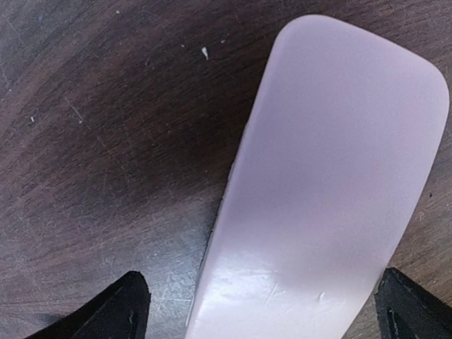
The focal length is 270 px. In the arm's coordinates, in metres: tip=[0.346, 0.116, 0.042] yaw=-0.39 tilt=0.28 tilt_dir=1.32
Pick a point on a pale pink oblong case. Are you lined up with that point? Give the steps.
Pale pink oblong case: at (334, 177)
Where the gripper would land: (262, 289)
Error right in the image ~ 0.024 m
Error up in the image ~ 0.043 m
Image right, in the arm's axes = (cos(yaw), sin(yaw)) = (cos(-0.39), sin(-0.39)) = (0.925, -0.380)
Image up, in the arm's axes = (-sin(yaw), cos(yaw)) = (0.380, 0.925)
Move = error right * image right + error up * image up = 0.024 * (0.925, -0.380) + 0.043 * (0.380, 0.925) = (0.039, 0.031) m
Target = tip + move = (0.346, 0.116) + (0.039, 0.031) = (0.385, 0.147) m
Length of the move = sqrt(0.039**2 + 0.031**2) = 0.050 m
Lined up (within 0.02 m)? 0.050 >= 0.02, so no
